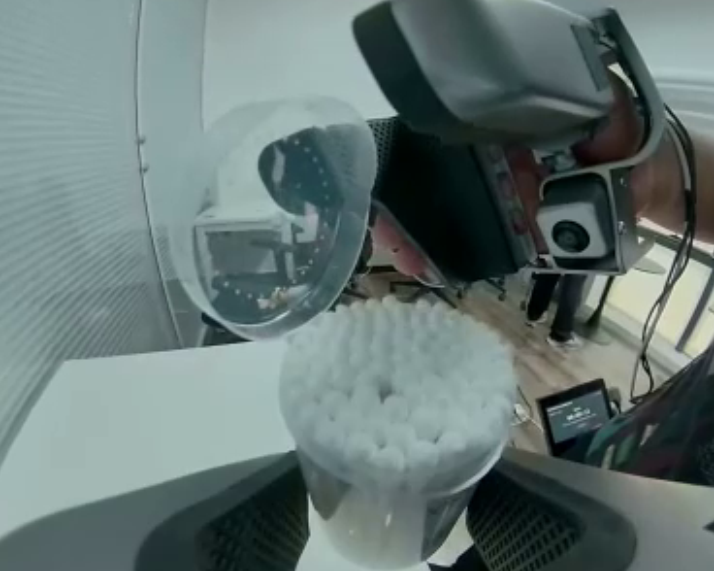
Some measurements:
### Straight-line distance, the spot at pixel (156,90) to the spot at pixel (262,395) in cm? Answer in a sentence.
The spot at pixel (156,90) and the spot at pixel (262,395) sit about 131.9 centimetres from each other.

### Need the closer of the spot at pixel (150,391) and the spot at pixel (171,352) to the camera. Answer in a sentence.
Comparing how far the spot at pixel (150,391) and the spot at pixel (171,352) are from the camera, the nearer is the spot at pixel (150,391).

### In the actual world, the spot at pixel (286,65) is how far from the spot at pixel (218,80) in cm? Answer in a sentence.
A string stretched from the spot at pixel (286,65) to the spot at pixel (218,80) would measure 48.6 centimetres.

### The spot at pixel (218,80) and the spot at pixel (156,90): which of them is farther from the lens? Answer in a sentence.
Of the spot at pixel (218,80) and the spot at pixel (156,90), the one farther from the camera is the spot at pixel (218,80).

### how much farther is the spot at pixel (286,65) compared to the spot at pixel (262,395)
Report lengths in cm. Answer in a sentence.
Behind the spot at pixel (262,395), at a greater camera distance, sits the spot at pixel (286,65), by 140.6 centimetres.

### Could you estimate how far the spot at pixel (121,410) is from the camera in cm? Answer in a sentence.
The depth of the spot at pixel (121,410) is 39.4 centimetres.

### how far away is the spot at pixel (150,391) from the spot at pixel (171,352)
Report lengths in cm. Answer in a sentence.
The vector from the spot at pixel (171,352) to the spot at pixel (150,391) has a length of 11.1 centimetres.

